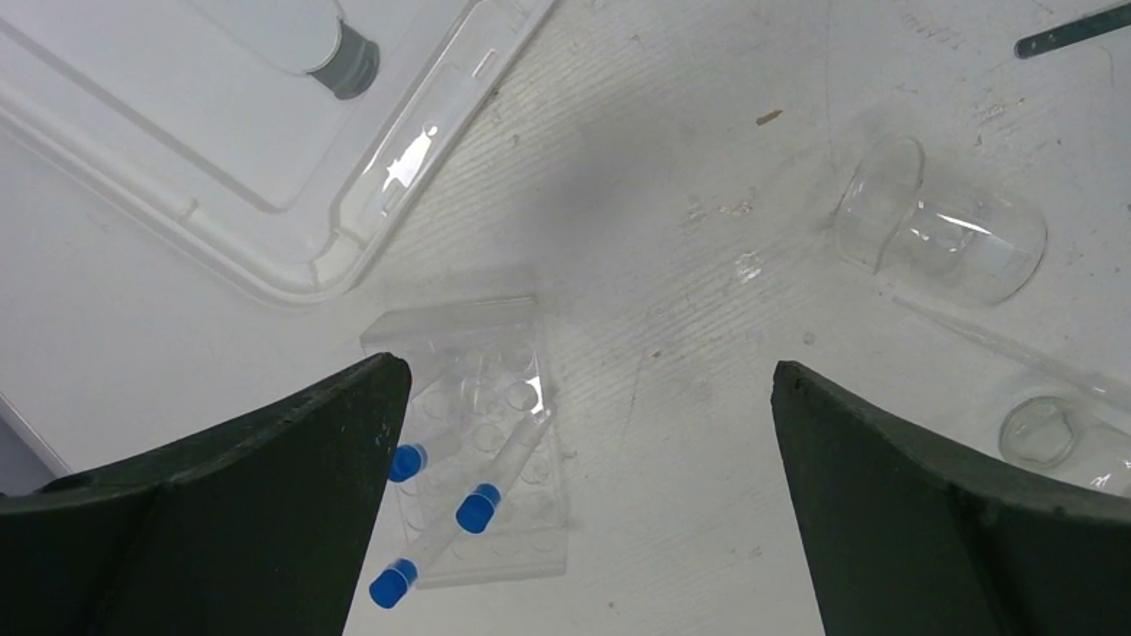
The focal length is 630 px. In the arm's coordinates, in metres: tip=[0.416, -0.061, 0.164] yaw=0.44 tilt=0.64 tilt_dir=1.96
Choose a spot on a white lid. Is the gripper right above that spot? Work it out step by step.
White lid: at (163, 97)
Spot straight below the gripper: (589, 256)
Error right in the image: about -0.186 m
Error up in the image: about 0.073 m
Image right, in the arm's axes = (cos(yaw), sin(yaw)) = (cos(0.44), sin(0.44)) = (0.905, 0.426)
Image up, in the arm's axes = (-sin(yaw), cos(yaw)) = (-0.426, 0.905)
Move = error right * image right + error up * image up = -0.186 * (0.905, 0.426) + 0.073 * (-0.426, 0.905) = (-0.199, -0.013) m
Target = tip + move = (0.416, -0.061) + (-0.199, -0.013) = (0.217, -0.074) m
Length of the move = sqrt((-0.199)^2 + (-0.013)^2) = 0.199 m
Lined up (within 0.02 m)? 0.199 >= 0.02, so no
